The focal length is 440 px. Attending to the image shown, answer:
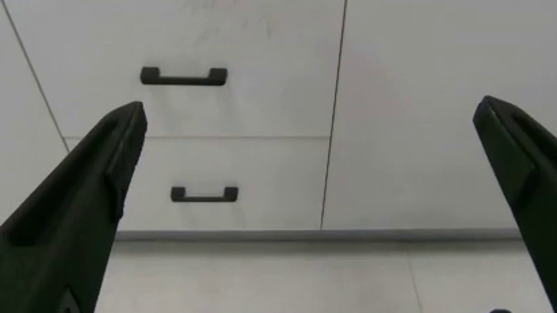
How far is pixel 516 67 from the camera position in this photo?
530mm

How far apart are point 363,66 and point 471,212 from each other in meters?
0.350

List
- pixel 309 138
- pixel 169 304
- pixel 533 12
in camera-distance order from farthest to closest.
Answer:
pixel 169 304 → pixel 309 138 → pixel 533 12

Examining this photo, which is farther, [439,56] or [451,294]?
[451,294]

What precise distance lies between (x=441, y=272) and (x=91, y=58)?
66.8 cm

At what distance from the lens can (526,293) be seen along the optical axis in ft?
2.511

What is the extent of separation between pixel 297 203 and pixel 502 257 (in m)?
0.419

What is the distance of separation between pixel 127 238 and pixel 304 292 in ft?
1.102

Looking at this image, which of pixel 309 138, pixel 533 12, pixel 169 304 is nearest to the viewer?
pixel 533 12

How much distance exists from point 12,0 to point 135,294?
499mm

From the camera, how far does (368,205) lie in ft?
2.276

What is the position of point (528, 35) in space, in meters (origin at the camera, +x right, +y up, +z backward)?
(0.291, 0.141, -0.500)

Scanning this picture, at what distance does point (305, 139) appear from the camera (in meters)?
0.599

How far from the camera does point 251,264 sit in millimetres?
795

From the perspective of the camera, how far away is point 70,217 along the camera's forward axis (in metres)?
0.086

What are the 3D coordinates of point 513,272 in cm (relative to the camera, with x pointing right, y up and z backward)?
(42.5, -21.0, -79.0)

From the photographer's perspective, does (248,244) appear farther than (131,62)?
Yes

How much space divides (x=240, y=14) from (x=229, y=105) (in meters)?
0.124

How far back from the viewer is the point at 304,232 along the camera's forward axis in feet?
2.594

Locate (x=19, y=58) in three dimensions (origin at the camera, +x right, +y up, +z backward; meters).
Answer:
(-0.308, 0.117, -0.515)

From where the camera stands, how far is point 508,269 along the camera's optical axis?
794 mm

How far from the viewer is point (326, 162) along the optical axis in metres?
0.630

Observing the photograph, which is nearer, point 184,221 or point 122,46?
point 122,46
